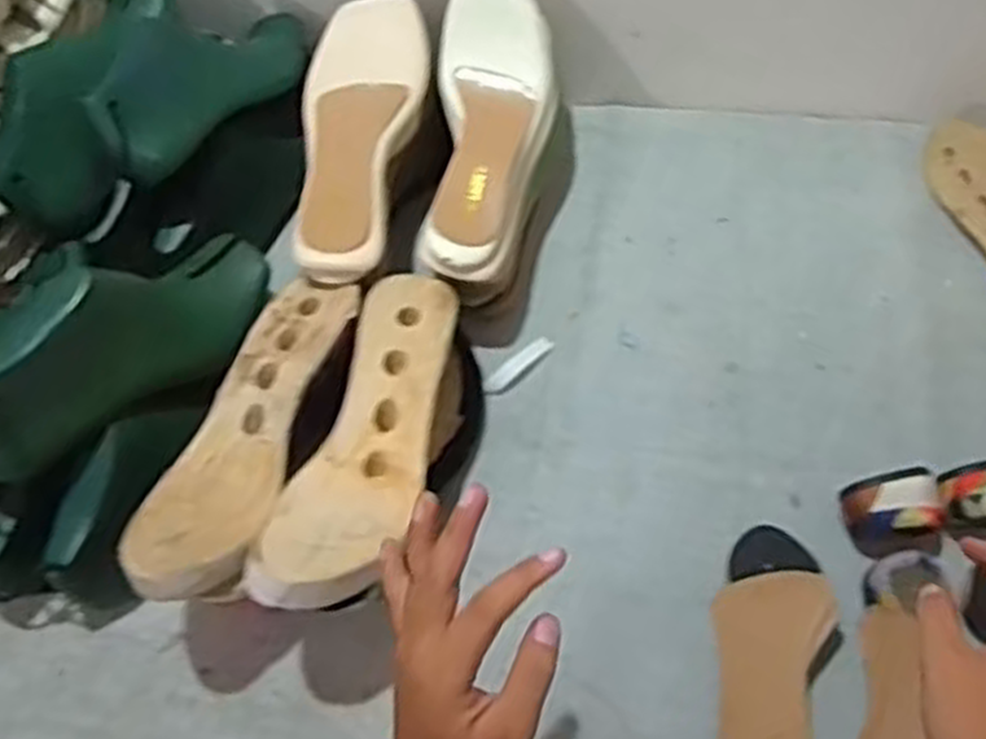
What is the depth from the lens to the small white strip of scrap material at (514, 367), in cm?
74.1
